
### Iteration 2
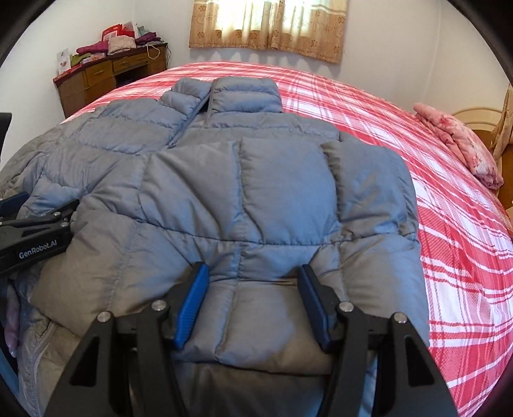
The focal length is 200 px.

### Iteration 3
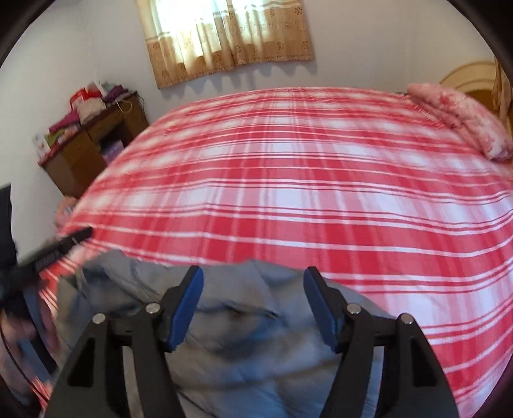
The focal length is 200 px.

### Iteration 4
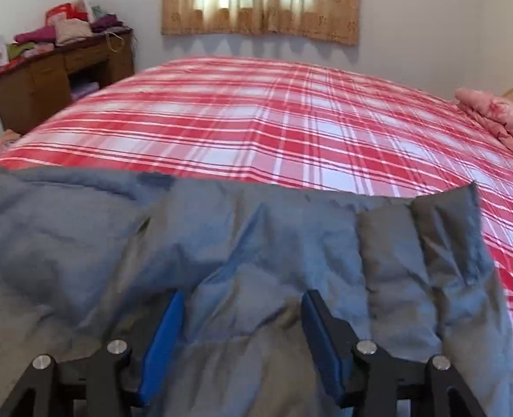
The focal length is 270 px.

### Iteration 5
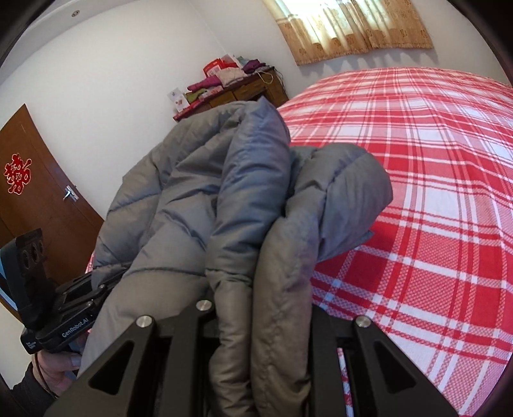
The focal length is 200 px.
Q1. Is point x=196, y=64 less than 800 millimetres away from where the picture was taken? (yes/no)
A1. No.

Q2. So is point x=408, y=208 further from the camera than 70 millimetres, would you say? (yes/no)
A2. Yes.

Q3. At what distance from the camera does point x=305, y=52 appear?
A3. Roughly 1432 millimetres.

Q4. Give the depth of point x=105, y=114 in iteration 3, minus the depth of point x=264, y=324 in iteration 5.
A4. 1161 millimetres.

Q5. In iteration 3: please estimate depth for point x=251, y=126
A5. Roughly 486 millimetres.

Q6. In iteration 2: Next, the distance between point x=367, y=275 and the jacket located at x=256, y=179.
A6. Roughly 85 millimetres.

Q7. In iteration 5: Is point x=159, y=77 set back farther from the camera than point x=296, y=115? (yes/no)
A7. Yes.

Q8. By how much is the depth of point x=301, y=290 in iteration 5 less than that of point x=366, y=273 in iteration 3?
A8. 112 millimetres.

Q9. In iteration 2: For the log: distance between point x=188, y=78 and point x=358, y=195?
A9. Roughly 286 millimetres.

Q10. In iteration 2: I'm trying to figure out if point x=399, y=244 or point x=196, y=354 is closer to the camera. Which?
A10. Point x=196, y=354.

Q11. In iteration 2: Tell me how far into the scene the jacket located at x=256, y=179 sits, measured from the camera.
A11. Roughly 120 millimetres.

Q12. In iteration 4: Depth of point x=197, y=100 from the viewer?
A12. Roughly 530 millimetres.

